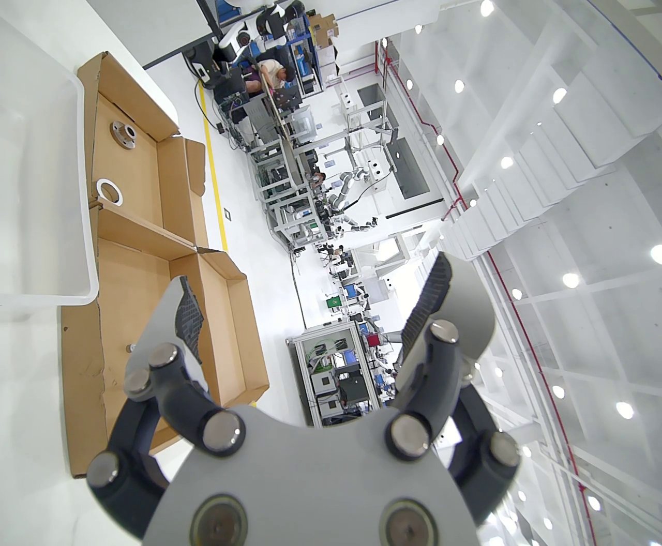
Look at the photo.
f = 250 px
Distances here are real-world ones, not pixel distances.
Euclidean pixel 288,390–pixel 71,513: 271cm
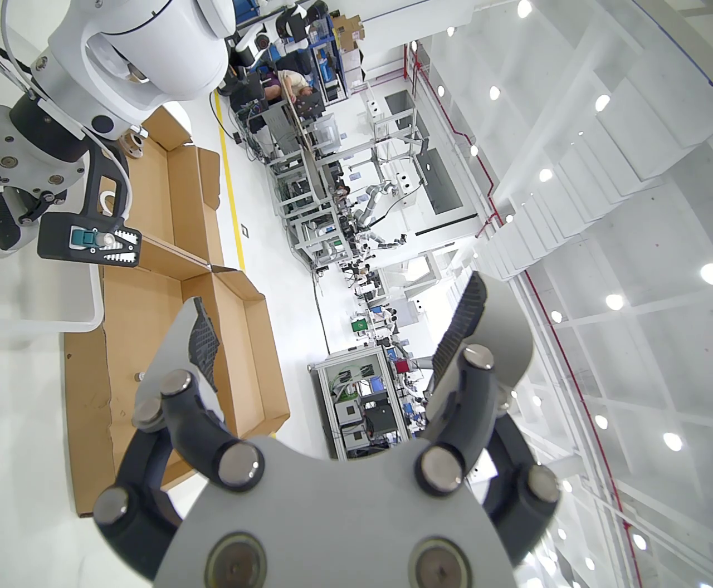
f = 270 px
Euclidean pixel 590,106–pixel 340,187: 327cm
